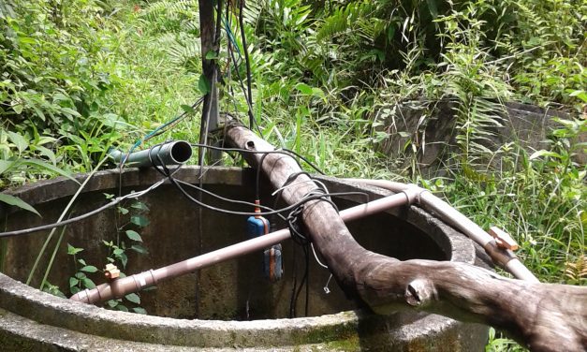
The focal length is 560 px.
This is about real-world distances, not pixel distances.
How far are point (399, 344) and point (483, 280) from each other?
0.34 m

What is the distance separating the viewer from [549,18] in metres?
4.40

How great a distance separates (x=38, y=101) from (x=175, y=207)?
1135mm

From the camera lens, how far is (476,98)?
4051 millimetres

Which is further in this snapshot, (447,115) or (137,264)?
(447,115)

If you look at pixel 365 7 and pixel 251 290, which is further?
pixel 365 7

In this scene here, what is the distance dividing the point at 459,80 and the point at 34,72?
294 centimetres

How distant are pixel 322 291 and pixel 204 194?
79 centimetres

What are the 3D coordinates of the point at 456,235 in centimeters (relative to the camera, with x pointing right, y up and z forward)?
(58, -21, 200)

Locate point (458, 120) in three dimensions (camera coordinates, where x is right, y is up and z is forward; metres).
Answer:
(1.20, 0.41, 4.11)

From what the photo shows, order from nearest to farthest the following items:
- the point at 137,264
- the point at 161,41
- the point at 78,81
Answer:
the point at 137,264, the point at 78,81, the point at 161,41

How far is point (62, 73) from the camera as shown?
370 centimetres

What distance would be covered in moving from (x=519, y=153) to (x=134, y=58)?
417 cm

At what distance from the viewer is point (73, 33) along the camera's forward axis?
4641 millimetres

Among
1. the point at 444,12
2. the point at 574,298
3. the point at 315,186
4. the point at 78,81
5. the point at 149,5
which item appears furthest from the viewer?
the point at 149,5

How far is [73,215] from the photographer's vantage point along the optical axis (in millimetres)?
2621

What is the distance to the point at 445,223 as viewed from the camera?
2.22 metres

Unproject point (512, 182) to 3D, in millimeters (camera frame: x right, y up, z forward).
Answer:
(1372, -38, 3537)

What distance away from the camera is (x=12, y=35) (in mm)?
3592

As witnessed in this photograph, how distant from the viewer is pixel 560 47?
170 inches

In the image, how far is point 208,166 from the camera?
2986 millimetres

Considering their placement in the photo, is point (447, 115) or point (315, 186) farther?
point (447, 115)

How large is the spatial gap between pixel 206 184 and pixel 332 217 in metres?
1.10
